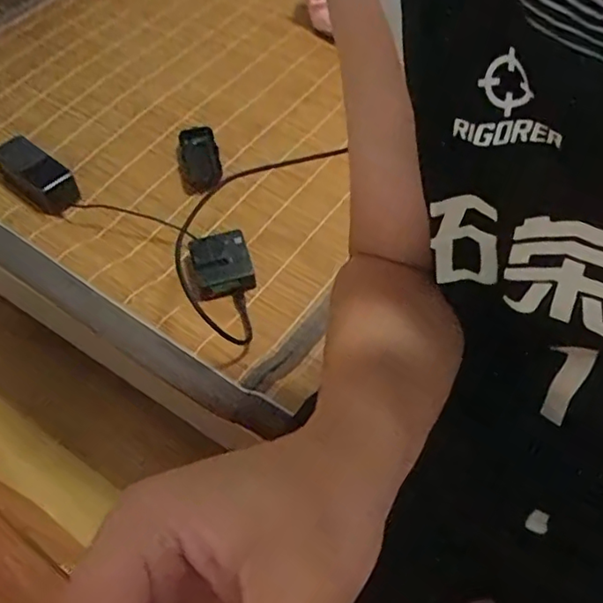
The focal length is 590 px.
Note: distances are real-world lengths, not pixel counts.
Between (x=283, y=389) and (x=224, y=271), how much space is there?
16.4 cm

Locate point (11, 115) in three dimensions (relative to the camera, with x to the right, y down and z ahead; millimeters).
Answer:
(-467, -301, 949)

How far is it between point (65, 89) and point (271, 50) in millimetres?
346

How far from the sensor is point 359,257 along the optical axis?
0.388 m

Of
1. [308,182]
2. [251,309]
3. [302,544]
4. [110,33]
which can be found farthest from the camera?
[110,33]

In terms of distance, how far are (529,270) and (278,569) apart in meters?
0.220

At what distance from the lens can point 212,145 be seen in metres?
0.858

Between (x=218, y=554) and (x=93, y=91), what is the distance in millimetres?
947

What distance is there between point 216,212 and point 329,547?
686 mm

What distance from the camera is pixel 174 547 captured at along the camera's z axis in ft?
0.521

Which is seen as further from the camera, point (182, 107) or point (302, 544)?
point (182, 107)

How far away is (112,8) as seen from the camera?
3.554ft

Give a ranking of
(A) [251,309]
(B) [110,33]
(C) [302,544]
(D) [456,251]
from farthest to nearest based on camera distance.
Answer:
(B) [110,33], (A) [251,309], (D) [456,251], (C) [302,544]

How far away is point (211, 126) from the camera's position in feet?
2.928

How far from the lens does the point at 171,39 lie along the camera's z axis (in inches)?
40.89

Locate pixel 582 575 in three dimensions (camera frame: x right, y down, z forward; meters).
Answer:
(0.200, 0.195, 0.419)

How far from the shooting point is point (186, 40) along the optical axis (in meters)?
1.034

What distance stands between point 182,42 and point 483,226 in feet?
2.896

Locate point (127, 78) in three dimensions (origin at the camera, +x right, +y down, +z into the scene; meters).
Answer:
(-0.284, -0.363, 0.960)

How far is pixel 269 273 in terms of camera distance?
0.753 metres

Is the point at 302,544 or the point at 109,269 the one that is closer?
the point at 302,544

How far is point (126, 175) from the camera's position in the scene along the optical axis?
2.796ft
